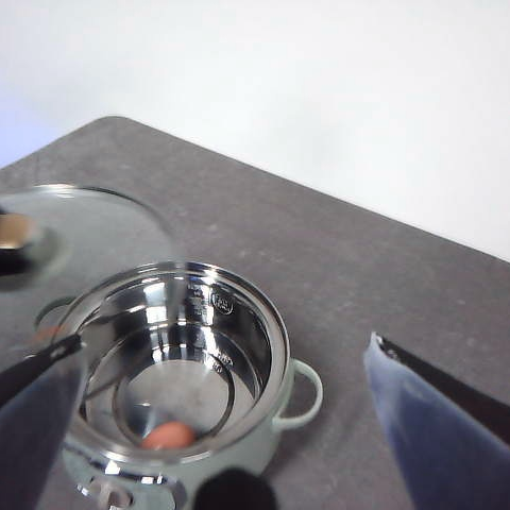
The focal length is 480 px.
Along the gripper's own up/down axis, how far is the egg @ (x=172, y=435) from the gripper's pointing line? down: 25.6 cm
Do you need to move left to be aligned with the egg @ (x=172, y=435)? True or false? true
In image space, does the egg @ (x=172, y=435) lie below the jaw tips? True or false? true
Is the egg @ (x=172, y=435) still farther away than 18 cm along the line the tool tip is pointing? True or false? true
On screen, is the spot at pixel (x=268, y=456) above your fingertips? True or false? false
